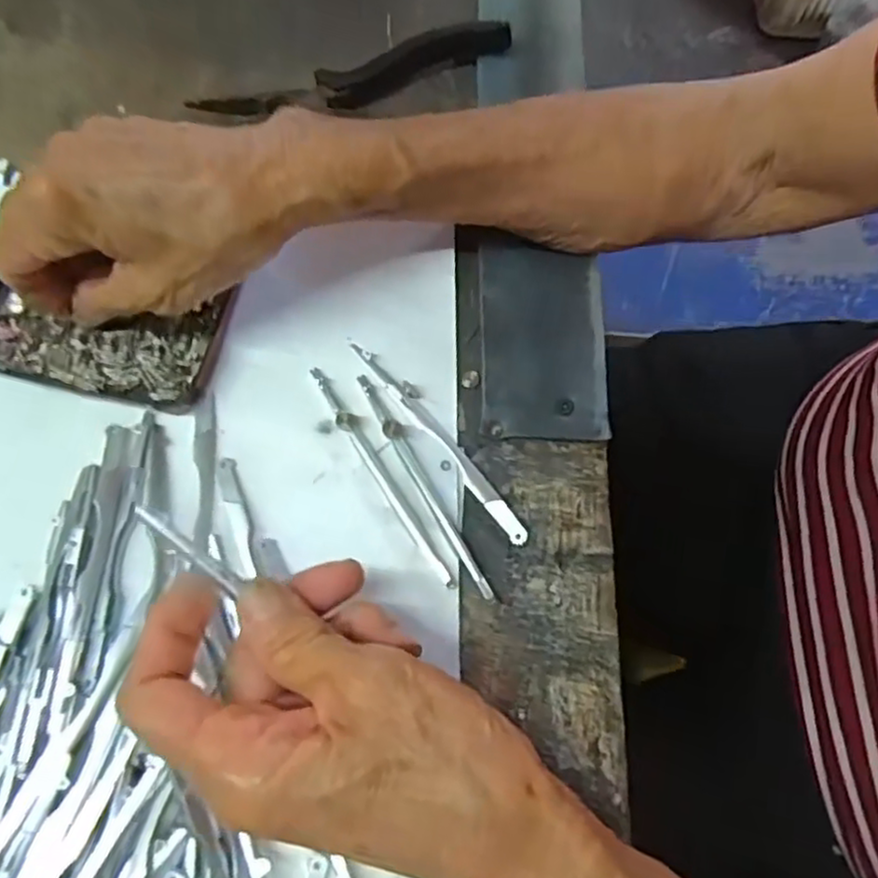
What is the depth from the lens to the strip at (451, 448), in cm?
27.1
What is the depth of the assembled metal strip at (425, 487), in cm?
26.4
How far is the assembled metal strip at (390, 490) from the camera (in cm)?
26.5
